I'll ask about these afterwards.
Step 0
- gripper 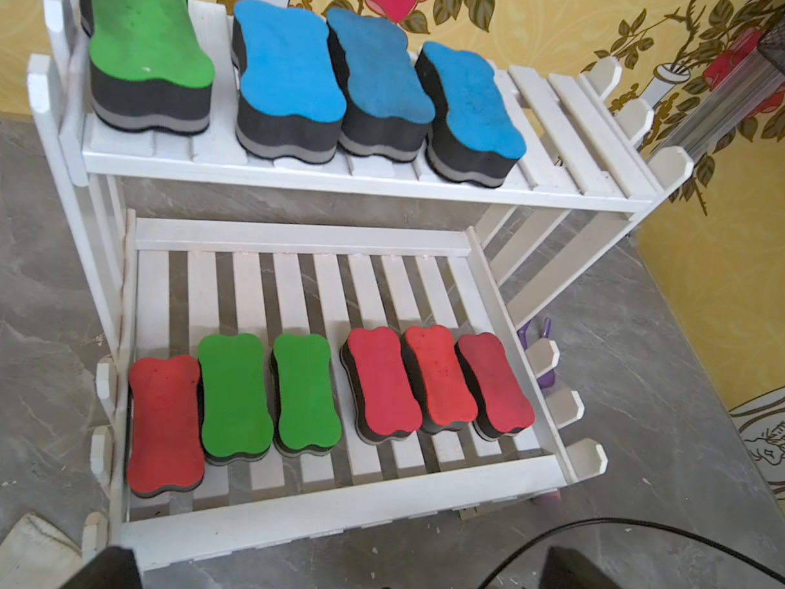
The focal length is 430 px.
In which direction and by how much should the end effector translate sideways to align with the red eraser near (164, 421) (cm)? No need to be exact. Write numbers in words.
nine centimetres to the left

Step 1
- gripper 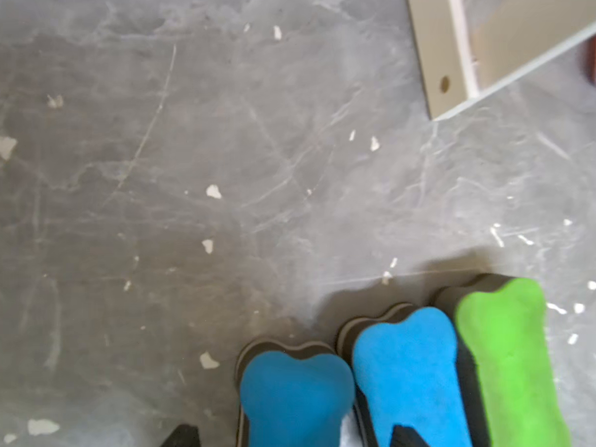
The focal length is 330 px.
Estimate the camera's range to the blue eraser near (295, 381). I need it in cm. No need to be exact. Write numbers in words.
ten centimetres

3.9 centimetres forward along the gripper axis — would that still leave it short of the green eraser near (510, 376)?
no

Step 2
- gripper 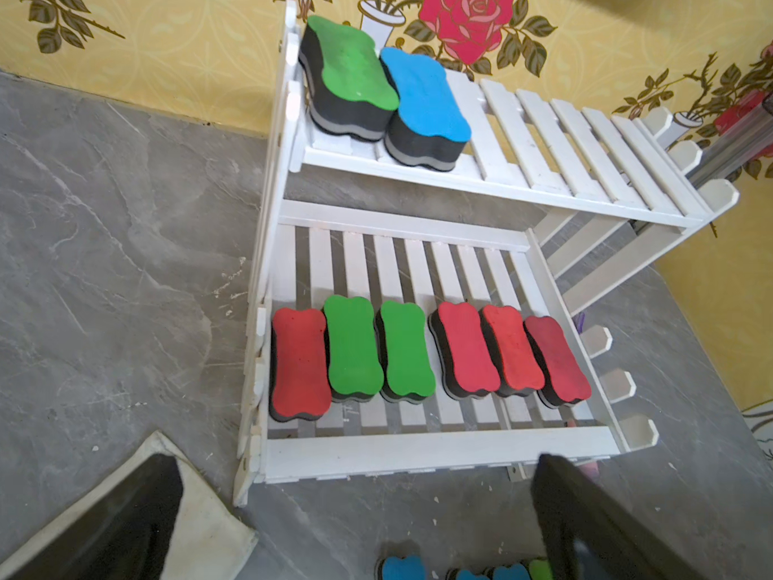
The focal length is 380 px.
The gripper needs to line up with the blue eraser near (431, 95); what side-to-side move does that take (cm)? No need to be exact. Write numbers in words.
four centimetres to the right

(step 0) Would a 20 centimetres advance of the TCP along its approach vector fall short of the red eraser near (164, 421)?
no

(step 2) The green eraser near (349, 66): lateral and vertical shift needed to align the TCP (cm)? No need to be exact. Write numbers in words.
zero centimetres to the left; eight centimetres up

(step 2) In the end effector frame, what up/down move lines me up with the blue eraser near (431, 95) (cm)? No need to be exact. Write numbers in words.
seven centimetres up

